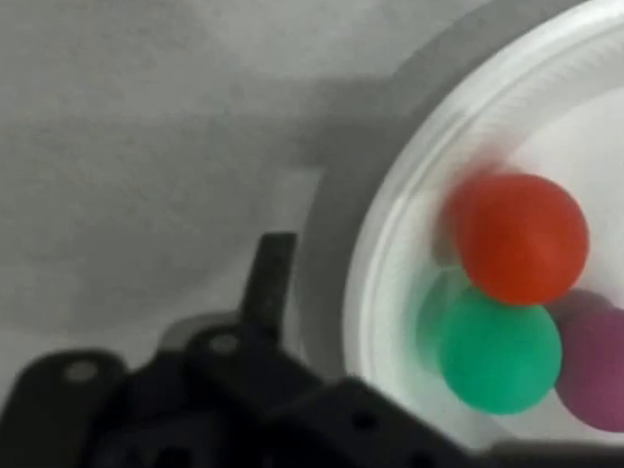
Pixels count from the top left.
When swapping the purple ball at 616,370 and the green ball at 498,353, which object travels toward the right of the frame: the purple ball at 616,370 or the green ball at 498,353?
Answer:
The green ball.
Taking horizontal pixel position as a number rising toward the right, does the purple ball at 616,370 score higher than the green ball at 498,353?
Answer:
Yes.
If a hand at the photo's centre retreats from the red ball at 524,239, does it go right or left?
Answer:
Left.
Say the red ball at 524,239 is blown rightward. Does it drift toward the middle or the edge of the image?
Answer:
The edge.
